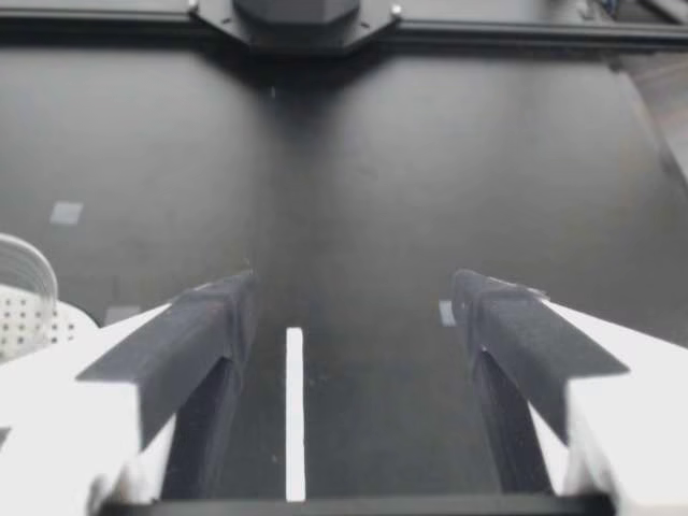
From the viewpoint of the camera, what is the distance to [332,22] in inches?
24.29

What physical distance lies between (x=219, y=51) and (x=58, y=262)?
26.2cm

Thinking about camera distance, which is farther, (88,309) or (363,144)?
(363,144)

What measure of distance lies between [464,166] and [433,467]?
0.844ft

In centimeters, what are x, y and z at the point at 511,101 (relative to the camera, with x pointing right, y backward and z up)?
(12.8, -60.4, 13.5)

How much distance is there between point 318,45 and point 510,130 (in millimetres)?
181

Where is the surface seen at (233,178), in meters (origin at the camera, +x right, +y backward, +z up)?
(-0.098, -0.513, 0.056)

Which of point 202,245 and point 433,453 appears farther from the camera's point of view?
point 202,245

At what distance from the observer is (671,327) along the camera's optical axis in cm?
45.1

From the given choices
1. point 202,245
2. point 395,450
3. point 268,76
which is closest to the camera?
point 395,450

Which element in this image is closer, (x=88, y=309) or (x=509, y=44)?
(x=88, y=309)

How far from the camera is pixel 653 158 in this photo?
0.568 m

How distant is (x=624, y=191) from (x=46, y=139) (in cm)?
44.9

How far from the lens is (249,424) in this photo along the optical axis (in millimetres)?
378

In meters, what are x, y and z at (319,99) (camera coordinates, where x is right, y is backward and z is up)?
(-0.039, -0.586, 0.132)

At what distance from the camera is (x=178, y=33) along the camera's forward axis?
24.40 inches

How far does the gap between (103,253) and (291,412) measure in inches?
6.87

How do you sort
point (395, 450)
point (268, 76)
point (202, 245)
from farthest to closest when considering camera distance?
point (268, 76), point (202, 245), point (395, 450)

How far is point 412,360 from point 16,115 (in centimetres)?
37.1

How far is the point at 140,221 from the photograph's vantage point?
476 millimetres

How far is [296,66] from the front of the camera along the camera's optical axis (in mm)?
612

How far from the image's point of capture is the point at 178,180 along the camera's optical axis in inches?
19.98

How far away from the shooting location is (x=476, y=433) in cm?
38.5
